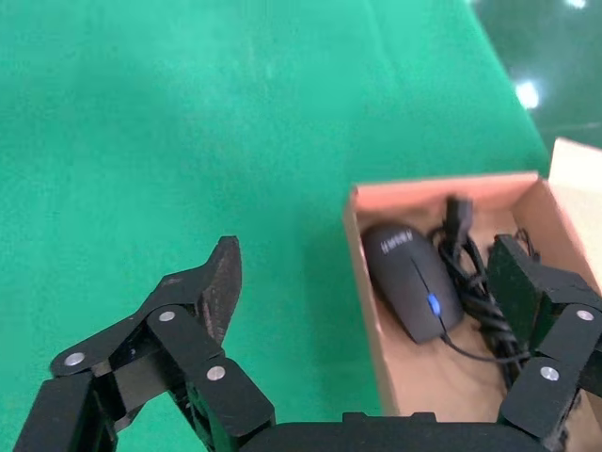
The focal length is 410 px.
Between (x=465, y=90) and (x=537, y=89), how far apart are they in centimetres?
10.0

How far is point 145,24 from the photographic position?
1.519ft

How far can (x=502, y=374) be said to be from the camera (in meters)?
0.30

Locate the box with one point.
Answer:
(367,312)

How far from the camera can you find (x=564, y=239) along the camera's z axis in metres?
0.32

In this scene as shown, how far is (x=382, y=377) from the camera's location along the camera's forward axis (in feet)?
0.92

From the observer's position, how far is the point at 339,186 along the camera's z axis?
378 mm

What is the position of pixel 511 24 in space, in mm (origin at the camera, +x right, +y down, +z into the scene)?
(286, -274, 532)

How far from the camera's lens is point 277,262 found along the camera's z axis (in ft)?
1.11

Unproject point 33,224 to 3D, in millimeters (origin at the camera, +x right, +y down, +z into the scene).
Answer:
(-208, -1, 340)

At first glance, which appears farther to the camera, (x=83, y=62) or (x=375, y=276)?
(x=83, y=62)

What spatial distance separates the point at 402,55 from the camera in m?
0.47

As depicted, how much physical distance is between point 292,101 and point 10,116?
9.95 inches

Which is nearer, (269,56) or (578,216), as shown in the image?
(578,216)

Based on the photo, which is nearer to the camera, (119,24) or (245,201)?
(245,201)

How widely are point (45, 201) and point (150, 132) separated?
104 mm

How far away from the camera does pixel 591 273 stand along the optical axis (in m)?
0.30

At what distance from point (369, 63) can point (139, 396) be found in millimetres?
442
